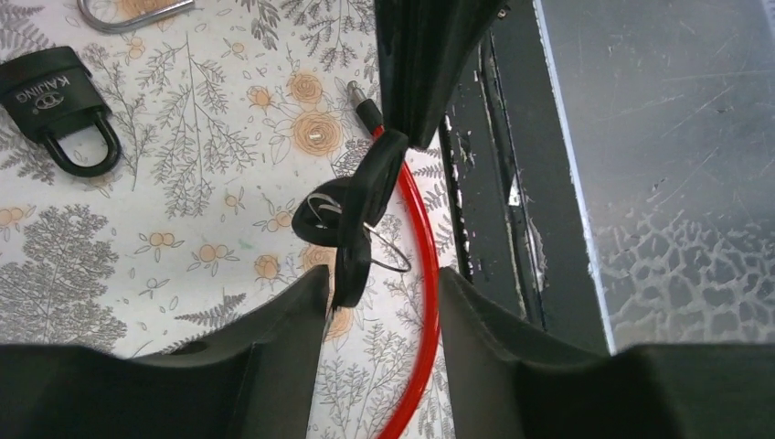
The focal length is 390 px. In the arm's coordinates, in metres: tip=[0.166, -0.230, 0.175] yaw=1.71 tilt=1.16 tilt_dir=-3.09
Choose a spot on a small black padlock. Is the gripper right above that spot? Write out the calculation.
Small black padlock: at (52, 101)
Where the gripper would land: (342, 304)
Gap right in the picture ~ -0.203 m
Gap up in the picture ~ 0.126 m
Picture right, in the arm's axes = (cos(yaw), sin(yaw)) = (cos(1.71), sin(1.71)) = (-0.139, 0.990)
Picture up, in the arm's axes = (-sin(yaw), cos(yaw)) = (-0.990, -0.139)
Move = gap right * picture right + gap up * picture up = -0.203 * (-0.139, 0.990) + 0.126 * (-0.990, -0.139) = (-0.097, -0.218) m
New position = tip + move = (0.166, -0.230) + (-0.097, -0.218) = (0.069, -0.448) m
Distance to move = sqrt((-0.097)**2 + (-0.218)**2) = 0.239 m
Lined up (within 0.02 m)? 0.239 >= 0.02, so no
